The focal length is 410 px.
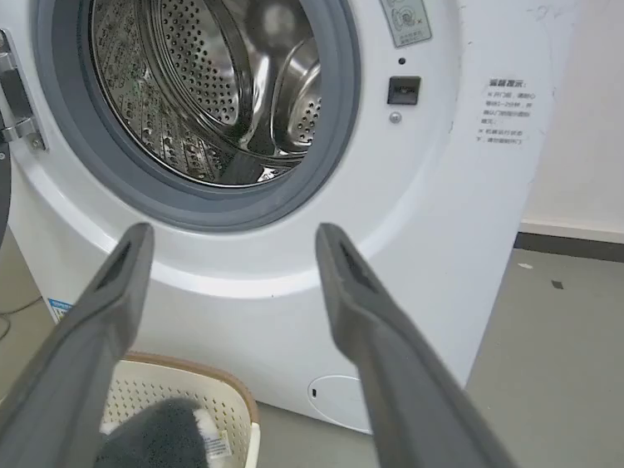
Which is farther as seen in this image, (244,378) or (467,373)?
(244,378)

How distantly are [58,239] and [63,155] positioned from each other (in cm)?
13.2

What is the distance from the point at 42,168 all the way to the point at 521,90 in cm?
50.8

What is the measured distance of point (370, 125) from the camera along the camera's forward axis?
351 millimetres

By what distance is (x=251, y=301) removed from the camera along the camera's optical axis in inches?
18.94

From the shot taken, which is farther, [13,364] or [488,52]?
[13,364]

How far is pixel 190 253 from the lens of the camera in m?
0.482

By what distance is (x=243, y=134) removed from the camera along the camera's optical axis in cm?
79.1

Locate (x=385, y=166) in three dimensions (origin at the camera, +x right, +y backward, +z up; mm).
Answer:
(62, -370, 58)

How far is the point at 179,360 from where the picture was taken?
0.512 metres

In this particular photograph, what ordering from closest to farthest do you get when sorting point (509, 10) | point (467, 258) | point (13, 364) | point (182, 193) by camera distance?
point (509, 10)
point (467, 258)
point (182, 193)
point (13, 364)

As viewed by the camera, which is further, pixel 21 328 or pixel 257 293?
pixel 21 328

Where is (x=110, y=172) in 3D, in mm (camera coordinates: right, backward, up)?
(-235, -444, 72)

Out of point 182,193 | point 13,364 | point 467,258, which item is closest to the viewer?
point 467,258

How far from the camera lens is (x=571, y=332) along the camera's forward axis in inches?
30.81

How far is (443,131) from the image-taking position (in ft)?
1.098

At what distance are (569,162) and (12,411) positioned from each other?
92.6 cm

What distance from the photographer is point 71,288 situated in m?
0.562

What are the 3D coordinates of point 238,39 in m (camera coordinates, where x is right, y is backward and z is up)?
(-0.125, -0.680, 0.337)

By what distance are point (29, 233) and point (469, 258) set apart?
1.801 ft

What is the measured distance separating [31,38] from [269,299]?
1.260 ft

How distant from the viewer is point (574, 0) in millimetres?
264

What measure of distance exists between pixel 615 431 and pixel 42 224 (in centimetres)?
83.7
